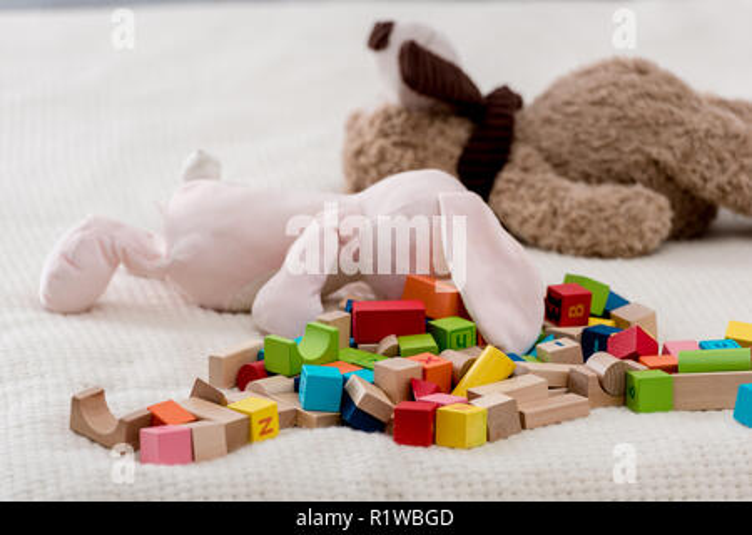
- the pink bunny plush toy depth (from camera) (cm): 99.1
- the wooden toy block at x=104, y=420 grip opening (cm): 3.0
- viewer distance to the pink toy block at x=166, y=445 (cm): 79.9
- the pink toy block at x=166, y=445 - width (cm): 2.9
